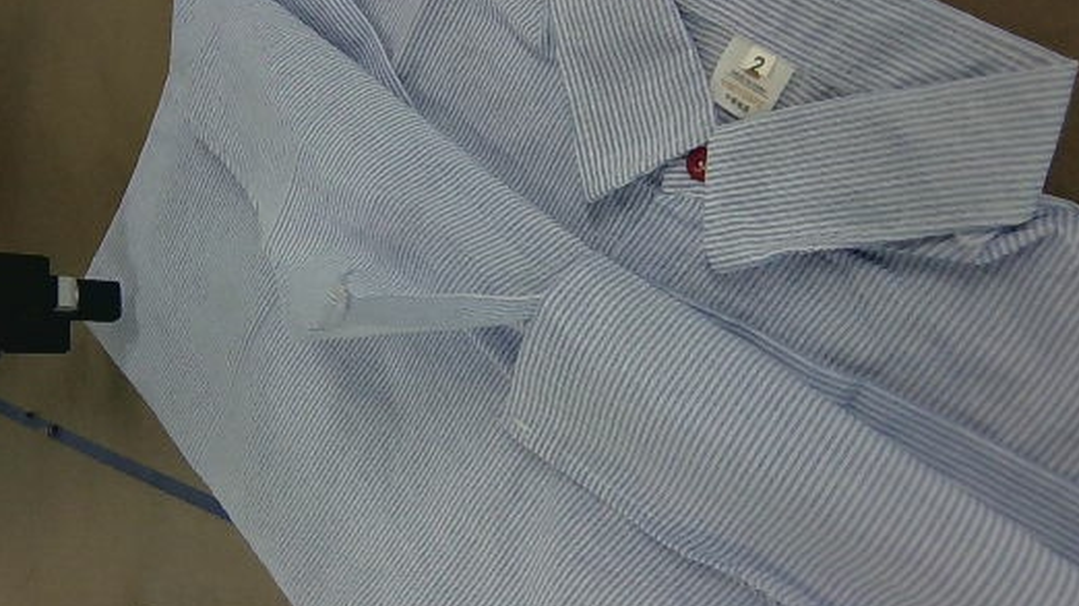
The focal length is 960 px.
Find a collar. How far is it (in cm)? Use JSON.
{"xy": [935, 137], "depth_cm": 29.0}
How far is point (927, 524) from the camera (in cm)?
28.1
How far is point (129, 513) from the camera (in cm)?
56.7
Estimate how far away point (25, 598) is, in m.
0.640
